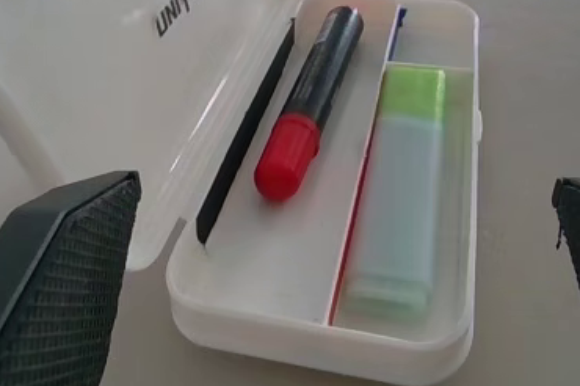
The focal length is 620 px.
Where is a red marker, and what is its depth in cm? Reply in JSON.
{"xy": [295, 140], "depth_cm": 21.7}
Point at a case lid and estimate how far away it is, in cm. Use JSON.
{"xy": [116, 38], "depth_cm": 17.4}
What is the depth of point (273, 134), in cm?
22.1
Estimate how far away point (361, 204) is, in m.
0.20
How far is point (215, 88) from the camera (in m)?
0.23
